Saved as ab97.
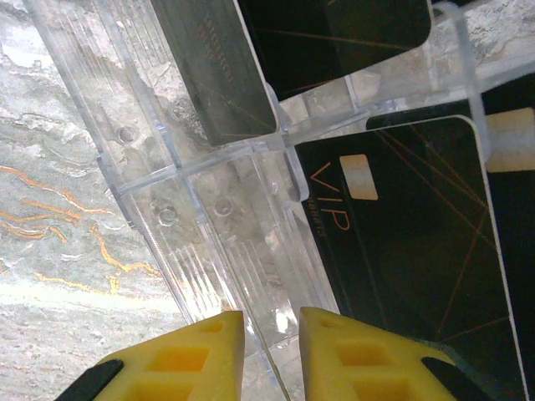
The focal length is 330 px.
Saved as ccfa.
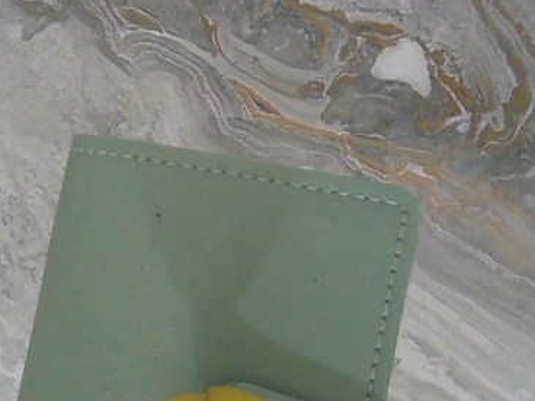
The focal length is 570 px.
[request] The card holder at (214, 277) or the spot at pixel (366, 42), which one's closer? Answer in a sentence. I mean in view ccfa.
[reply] Looking at the spot at pixel (366, 42) and the card holder at (214, 277), the camera sits closer to the card holder at (214, 277).
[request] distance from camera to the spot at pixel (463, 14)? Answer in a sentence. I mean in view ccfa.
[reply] Measured from the camera, the spot at pixel (463, 14) is 20.9 cm away.
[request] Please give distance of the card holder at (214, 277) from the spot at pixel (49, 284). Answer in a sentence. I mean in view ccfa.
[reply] A straight line from the card holder at (214, 277) to the spot at pixel (49, 284) would be 3.4 cm long.
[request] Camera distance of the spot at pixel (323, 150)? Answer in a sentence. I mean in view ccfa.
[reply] The spot at pixel (323, 150) is at a depth of 20.1 cm.
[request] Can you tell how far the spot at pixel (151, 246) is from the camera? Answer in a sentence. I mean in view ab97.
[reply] Looking through the camera, the spot at pixel (151, 246) is about 14.0 cm away.
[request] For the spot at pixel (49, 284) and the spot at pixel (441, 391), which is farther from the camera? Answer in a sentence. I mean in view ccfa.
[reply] Depth comparison of the spot at pixel (49, 284) and the spot at pixel (441, 391): the farther is the spot at pixel (441, 391).
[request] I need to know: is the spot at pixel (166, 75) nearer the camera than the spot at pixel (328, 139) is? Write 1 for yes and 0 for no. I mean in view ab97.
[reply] 0
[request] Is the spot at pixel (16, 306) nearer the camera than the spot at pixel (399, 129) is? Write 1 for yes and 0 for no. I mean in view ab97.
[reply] 0
